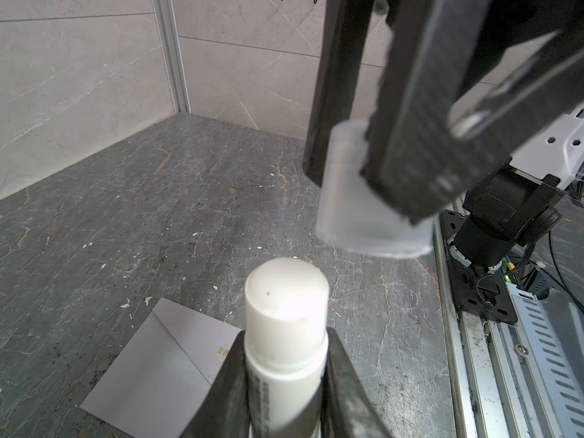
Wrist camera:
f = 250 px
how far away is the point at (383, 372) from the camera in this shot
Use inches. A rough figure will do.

Close to 11 in.

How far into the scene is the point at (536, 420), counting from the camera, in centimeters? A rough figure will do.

The camera is 25 cm from the point at (536, 420).

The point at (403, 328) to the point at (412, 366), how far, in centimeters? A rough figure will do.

My estimate is 4 cm.

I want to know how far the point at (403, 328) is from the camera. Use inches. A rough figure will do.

12 in, roughly.

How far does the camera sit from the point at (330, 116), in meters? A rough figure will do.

0.06 m.

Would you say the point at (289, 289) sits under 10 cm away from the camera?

Yes.

